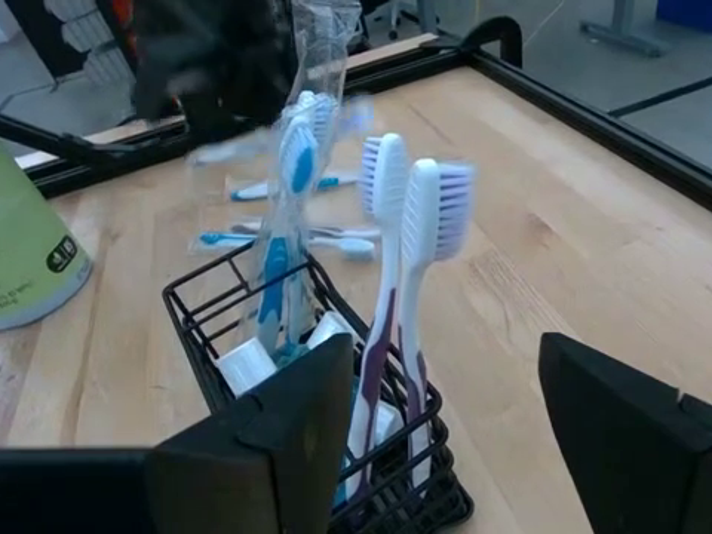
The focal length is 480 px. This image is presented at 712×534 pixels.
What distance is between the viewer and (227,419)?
0.067 meters

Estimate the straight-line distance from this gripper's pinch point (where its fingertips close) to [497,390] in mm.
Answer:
193

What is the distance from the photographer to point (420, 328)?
1.103 ft

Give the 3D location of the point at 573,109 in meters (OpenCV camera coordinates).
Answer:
(0.227, -0.165, 0.480)

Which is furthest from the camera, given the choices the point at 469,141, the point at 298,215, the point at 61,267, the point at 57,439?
the point at 469,141

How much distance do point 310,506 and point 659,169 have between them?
43.1 cm

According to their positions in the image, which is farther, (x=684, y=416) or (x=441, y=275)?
(x=441, y=275)

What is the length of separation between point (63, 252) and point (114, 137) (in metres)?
0.319

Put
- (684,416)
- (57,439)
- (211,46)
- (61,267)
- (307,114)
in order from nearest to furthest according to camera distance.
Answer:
(684,416), (307,114), (211,46), (57,439), (61,267)

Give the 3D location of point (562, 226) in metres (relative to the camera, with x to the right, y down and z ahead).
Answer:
(0.168, -0.033, 0.375)

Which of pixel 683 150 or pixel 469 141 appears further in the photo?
pixel 683 150

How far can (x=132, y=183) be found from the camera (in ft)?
1.979

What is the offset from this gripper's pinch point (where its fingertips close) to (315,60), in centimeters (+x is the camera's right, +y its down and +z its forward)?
(-3.6, -10.1, 8.4)

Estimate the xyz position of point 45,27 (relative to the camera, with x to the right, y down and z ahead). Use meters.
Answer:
(-2.114, -1.640, 3.467)

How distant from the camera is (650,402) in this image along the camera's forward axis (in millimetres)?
67

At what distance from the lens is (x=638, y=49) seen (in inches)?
98.63

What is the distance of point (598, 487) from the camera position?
78 millimetres

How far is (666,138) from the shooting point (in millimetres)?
1842

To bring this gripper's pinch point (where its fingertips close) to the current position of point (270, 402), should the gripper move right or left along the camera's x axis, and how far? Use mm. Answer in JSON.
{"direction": "left", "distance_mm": 33}

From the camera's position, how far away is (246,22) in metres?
0.329

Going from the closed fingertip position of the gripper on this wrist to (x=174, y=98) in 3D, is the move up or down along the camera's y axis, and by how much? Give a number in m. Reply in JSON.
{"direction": "up", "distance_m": 0.120}

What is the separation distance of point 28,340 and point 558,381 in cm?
45.3

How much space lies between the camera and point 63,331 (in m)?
0.418

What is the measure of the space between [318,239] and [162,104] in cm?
17.1

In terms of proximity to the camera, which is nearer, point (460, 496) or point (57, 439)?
point (460, 496)

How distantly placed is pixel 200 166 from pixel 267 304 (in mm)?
395

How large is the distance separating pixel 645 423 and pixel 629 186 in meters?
0.395
